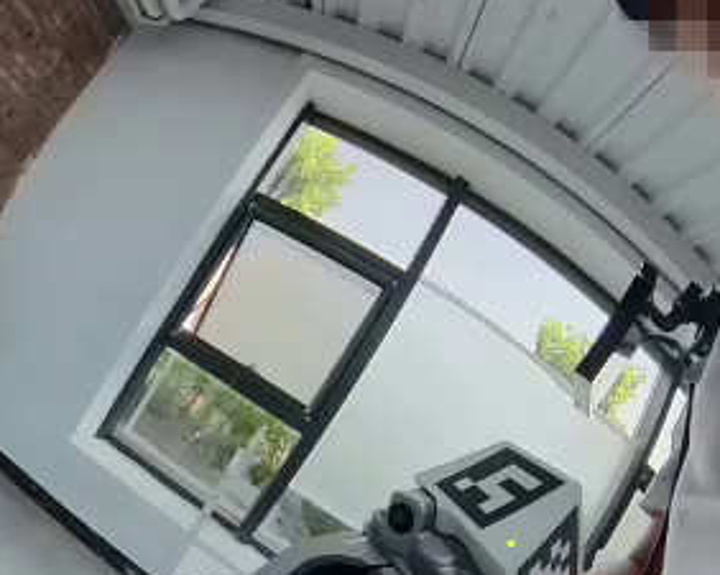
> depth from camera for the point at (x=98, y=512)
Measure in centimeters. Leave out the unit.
133
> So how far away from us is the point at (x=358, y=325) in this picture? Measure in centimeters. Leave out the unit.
220
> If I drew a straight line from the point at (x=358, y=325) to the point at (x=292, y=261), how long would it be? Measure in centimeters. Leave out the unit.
51
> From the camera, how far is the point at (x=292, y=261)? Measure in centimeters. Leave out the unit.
223
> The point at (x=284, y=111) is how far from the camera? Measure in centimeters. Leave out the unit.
214
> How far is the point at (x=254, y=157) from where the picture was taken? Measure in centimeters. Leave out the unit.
204
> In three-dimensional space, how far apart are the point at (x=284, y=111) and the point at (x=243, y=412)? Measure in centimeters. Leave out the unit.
167
